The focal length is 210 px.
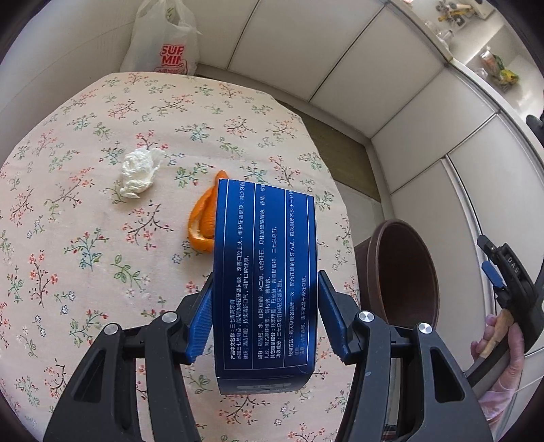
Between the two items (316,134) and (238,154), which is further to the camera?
(316,134)

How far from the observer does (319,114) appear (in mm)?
916

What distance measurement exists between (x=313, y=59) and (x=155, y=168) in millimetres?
823

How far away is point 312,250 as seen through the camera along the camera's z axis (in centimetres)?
11.9

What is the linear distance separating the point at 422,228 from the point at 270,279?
753 mm

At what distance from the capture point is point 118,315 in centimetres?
14.8

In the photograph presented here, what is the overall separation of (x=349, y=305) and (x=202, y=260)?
0.161 m

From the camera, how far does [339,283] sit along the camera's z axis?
10.60 inches

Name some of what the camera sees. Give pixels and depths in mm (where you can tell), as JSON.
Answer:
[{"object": "orange peel", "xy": [202, 222], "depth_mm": 204}, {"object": "crumpled white tissue", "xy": [137, 173], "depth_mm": 192}, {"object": "flowered table", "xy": [85, 238]}, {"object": "white shopping bag", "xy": [163, 44]}, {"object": "brown trash bin", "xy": [401, 272], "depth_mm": 426}, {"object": "blue box", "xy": [269, 272], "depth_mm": 108}]

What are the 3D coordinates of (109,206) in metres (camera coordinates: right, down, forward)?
(-0.177, -0.021, 0.184)

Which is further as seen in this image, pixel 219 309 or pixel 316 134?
pixel 316 134

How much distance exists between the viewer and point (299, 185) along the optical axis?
0.314 m

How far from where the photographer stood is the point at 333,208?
32.8 centimetres

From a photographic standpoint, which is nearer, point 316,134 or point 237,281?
point 237,281

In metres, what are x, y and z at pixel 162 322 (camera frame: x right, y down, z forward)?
(-0.043, 0.040, 0.071)

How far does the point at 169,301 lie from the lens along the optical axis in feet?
0.581

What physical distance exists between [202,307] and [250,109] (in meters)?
0.369

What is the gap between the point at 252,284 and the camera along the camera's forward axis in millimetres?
104
